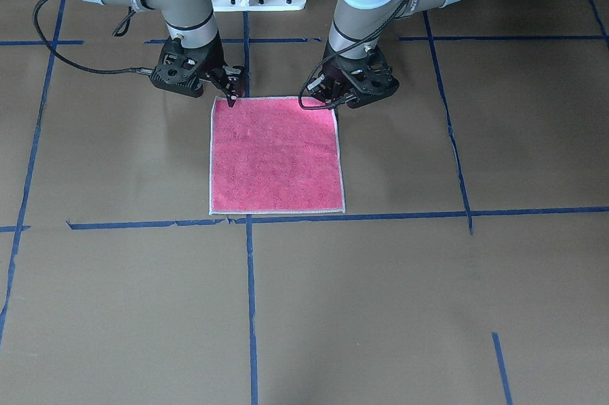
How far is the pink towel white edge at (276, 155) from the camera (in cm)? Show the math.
Actual span ~ 24.6 cm
Opposite edges: (211, 155), (340, 155)
Span in pixels = 340 - 211 = 129 px
Focal length ~ 470 px
Depth = focal length * actual span / span in pixels = 470 * 24.6 / 129 = 89.6 cm
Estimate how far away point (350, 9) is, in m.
0.638
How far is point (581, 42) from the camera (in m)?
1.033
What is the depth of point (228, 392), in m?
0.723
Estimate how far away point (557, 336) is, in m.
0.778
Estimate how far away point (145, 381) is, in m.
0.724
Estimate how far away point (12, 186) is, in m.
0.844
